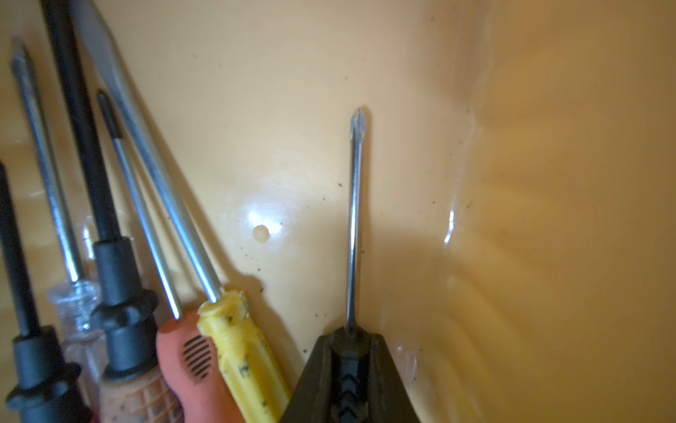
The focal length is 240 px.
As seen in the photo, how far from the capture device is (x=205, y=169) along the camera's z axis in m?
0.080

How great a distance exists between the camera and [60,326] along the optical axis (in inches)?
3.19

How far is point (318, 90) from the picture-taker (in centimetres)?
7.5

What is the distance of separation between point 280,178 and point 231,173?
0.66 inches

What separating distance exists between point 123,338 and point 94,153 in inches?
2.27

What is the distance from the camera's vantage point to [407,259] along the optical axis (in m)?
0.085

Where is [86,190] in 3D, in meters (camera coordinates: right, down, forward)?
(-0.086, -0.007, 0.079)

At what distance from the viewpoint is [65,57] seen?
0.234ft

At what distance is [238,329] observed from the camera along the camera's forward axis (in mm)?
85

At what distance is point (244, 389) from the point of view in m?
0.084

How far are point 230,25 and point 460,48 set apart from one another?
0.073 m

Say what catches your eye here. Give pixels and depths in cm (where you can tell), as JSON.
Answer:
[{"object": "storage box", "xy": [548, 147]}, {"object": "screwdriver", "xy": [354, 219], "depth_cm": 8.3}]

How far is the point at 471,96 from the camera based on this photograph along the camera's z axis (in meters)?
0.073

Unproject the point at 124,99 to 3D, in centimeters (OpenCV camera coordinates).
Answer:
(-7.0, -3.4, 7.6)

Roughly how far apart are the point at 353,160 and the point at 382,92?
0.84 inches
